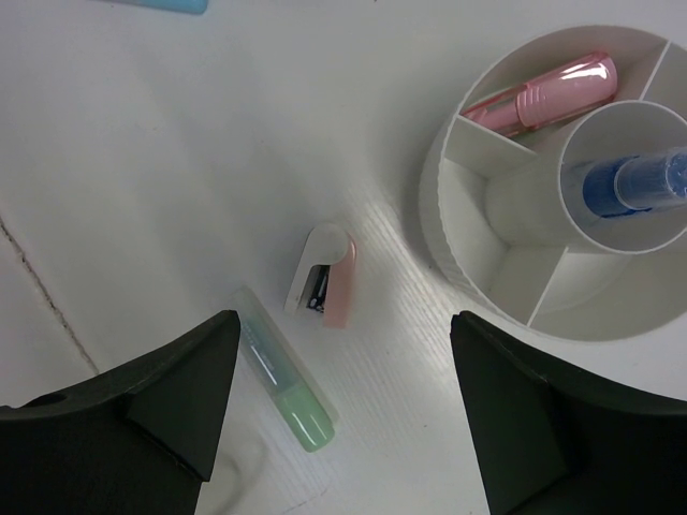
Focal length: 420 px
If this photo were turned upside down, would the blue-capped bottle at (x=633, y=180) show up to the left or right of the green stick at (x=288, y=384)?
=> left
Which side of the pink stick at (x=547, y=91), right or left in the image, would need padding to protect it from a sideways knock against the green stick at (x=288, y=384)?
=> left
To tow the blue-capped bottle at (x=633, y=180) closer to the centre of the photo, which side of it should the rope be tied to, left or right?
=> left
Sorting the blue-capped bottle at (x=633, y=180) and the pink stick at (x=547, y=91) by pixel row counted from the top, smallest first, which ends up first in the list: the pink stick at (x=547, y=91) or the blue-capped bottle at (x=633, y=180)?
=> the pink stick
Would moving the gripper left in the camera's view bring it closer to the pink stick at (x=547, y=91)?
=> no
